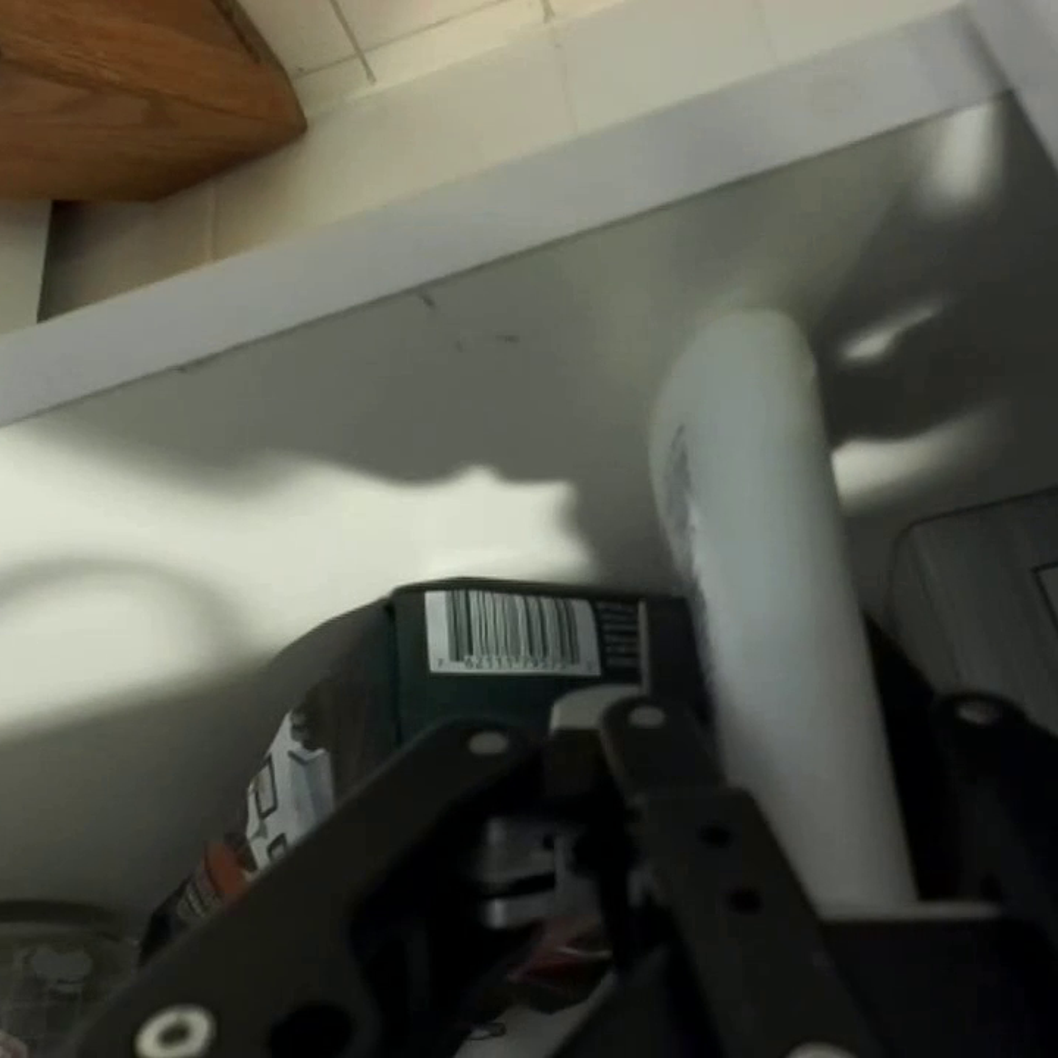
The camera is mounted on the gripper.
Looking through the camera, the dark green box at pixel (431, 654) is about 8.2 in away.
